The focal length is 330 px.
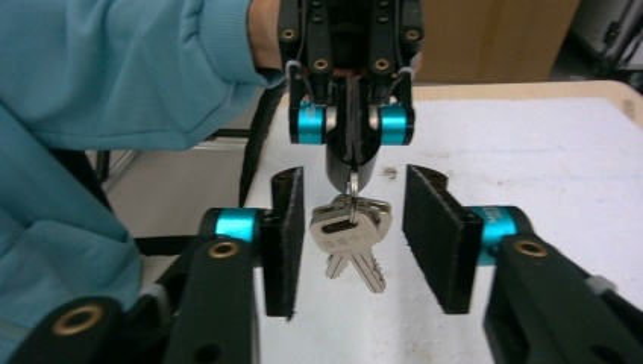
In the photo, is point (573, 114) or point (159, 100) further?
point (573, 114)

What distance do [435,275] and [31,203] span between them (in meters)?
0.417

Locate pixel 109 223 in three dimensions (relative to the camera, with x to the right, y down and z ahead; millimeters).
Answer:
(-268, 54, 416)

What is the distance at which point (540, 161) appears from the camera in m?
0.404

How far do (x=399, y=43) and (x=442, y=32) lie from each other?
177.8cm

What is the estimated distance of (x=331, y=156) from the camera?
11.9 cm

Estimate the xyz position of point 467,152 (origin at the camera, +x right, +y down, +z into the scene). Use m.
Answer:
(0.191, -0.038, 0.427)

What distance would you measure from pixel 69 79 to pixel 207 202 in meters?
0.939

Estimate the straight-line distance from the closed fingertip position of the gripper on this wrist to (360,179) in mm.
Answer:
10

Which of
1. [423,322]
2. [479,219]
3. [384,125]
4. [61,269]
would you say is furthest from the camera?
[61,269]

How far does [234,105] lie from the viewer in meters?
0.309

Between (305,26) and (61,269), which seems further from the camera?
(61,269)

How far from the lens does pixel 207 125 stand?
0.321 metres

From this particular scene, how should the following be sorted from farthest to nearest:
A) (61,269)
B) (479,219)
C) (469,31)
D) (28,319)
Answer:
1. (469,31)
2. (61,269)
3. (28,319)
4. (479,219)

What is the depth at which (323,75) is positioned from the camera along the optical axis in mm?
129

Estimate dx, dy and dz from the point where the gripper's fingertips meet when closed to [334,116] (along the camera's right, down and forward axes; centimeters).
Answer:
(-0.4, -3.1, 1.0)

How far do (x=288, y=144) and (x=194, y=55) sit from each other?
21.5cm

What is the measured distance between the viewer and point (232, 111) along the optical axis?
12.32 inches

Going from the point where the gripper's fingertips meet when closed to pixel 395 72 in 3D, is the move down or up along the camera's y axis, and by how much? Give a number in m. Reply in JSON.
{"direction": "up", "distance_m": 0.052}

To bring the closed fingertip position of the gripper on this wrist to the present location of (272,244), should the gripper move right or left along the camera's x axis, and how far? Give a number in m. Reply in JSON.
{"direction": "left", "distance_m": 0.020}

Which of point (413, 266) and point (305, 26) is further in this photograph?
point (413, 266)

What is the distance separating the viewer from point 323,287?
0.304 m

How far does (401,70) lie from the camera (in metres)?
0.137

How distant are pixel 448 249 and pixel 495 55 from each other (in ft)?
6.477

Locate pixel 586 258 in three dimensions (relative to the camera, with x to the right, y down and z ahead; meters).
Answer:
(0.246, 0.072, 0.303)

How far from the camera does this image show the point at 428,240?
0.091 meters

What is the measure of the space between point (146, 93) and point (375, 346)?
0.982 feet
